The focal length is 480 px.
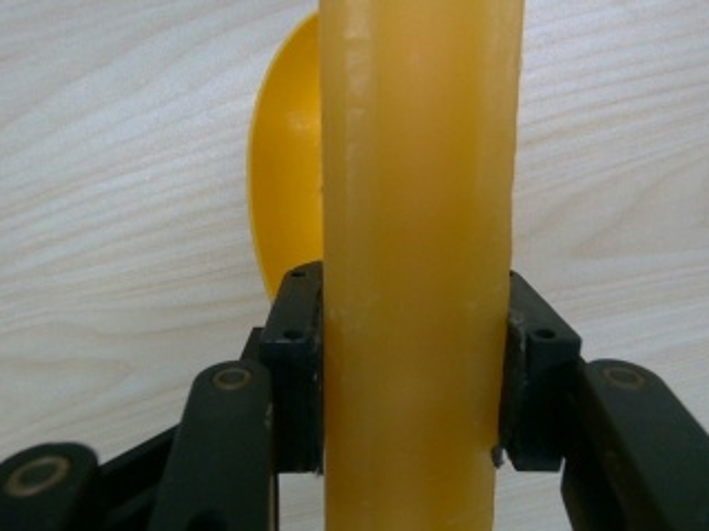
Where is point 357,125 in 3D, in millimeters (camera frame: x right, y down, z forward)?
(1, -21, 71)

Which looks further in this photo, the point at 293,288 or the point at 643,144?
the point at 643,144

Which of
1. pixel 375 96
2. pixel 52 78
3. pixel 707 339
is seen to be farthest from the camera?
pixel 707 339

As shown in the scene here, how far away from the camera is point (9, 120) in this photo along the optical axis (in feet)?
0.642

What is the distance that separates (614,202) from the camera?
0.677ft

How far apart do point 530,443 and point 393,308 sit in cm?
3.2

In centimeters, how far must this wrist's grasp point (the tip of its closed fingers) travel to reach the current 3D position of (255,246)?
5.6

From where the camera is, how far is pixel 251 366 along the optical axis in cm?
7.4

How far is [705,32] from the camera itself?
0.645 feet

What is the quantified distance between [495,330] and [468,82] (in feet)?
0.128

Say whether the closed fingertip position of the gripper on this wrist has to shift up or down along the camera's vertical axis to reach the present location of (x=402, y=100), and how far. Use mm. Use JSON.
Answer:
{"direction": "up", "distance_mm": 30}

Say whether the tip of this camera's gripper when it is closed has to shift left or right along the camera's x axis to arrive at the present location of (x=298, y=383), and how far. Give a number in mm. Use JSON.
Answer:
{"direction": "left", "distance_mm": 20}

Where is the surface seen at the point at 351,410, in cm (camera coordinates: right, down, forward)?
(-0.1, 2.4, 8.0)

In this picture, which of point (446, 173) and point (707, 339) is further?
point (707, 339)

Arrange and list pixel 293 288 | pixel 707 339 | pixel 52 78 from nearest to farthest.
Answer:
1. pixel 293 288
2. pixel 52 78
3. pixel 707 339

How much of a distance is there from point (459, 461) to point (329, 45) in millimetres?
70

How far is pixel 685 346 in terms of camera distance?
0.218 metres

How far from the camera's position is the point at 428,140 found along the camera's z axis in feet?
0.227

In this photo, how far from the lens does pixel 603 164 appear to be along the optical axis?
0.668 feet

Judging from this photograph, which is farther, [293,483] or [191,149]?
[293,483]

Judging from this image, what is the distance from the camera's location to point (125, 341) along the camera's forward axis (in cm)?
21.2

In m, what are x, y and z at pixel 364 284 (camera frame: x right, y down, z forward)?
(0.002, 0.003, 0.075)

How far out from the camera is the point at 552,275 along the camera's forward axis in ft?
0.691

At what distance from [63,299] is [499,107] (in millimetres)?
207

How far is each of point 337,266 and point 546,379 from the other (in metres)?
0.037

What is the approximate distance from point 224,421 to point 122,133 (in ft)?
0.570

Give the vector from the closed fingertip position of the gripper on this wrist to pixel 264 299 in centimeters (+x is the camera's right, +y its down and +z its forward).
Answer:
(-5.0, 0.9, 9.7)
